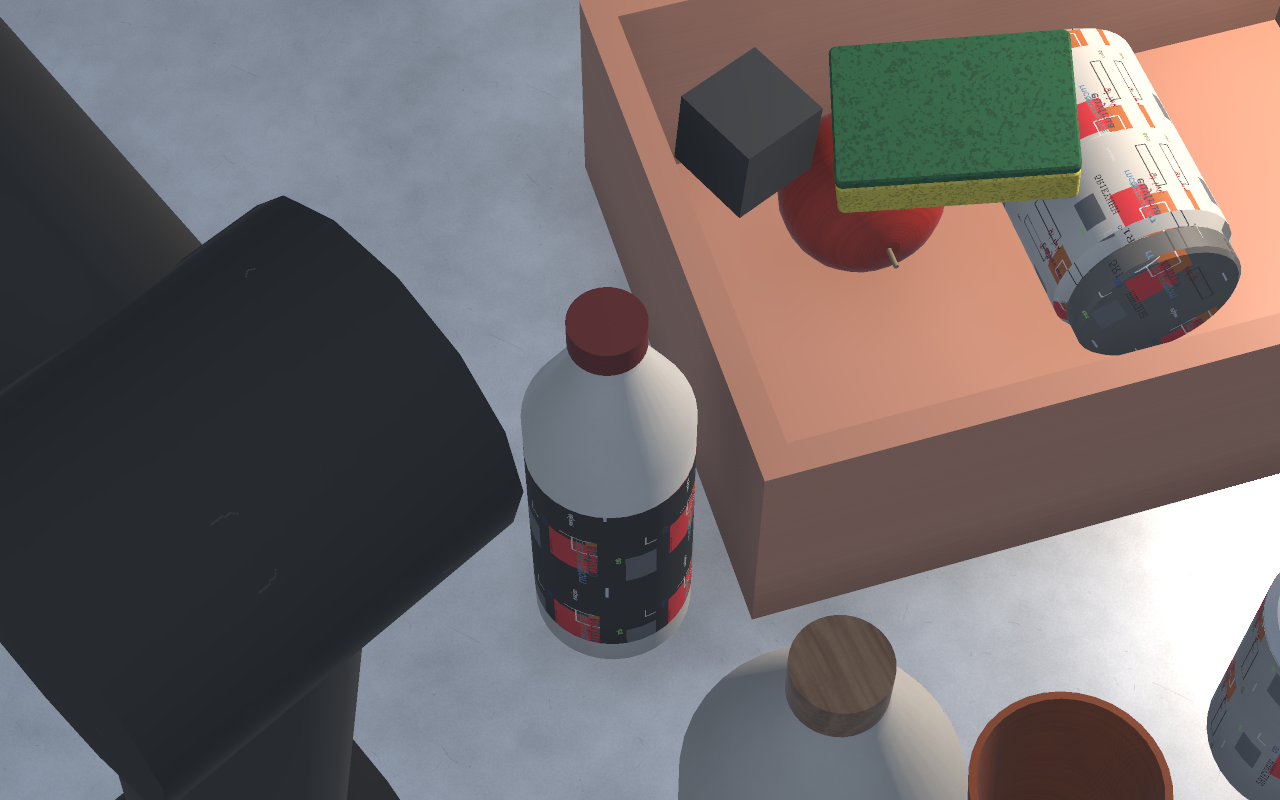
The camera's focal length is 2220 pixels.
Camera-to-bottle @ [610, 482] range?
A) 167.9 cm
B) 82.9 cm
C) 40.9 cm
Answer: B
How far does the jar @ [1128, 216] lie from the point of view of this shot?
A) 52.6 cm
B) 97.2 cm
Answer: B
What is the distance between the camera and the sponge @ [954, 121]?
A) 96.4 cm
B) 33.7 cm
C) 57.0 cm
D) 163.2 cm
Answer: A
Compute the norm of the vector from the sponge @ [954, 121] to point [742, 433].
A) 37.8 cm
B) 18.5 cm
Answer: B
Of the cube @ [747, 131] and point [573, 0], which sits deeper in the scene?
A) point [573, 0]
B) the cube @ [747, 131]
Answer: A
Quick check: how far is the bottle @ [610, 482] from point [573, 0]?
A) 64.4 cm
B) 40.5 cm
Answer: B
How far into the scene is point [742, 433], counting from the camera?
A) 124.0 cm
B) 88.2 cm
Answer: B
